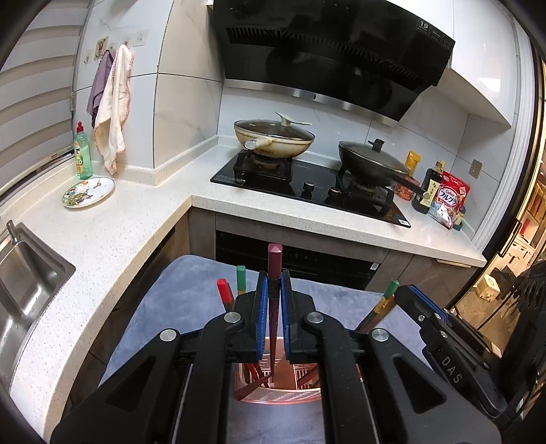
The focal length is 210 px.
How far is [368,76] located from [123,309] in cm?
113.9

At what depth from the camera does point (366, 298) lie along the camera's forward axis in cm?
46.1

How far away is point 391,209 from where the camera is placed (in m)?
0.768

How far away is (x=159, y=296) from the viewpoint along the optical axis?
1.176 feet

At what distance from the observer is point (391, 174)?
2.124 ft

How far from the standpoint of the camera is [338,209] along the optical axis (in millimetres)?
688

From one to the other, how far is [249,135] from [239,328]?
69.5cm

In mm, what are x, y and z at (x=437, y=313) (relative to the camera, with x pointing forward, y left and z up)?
(114, -128, -71)

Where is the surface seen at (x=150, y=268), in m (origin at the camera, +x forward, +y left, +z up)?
(0.421, 0.287, -0.109)

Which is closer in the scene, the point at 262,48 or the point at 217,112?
the point at 262,48

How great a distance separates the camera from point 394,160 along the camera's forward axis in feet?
2.364

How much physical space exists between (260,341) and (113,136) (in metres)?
0.697

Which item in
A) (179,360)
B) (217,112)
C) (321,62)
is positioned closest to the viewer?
(179,360)

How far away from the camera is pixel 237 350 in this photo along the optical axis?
66mm

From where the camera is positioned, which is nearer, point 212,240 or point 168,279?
point 168,279

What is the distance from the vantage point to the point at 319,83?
794 millimetres

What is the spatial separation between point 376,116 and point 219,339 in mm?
1120

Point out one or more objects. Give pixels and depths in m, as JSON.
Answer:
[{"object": "grey cloth", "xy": [191, 294], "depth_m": 0.387}, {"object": "pink holder", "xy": [280, 396], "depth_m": 0.178}]
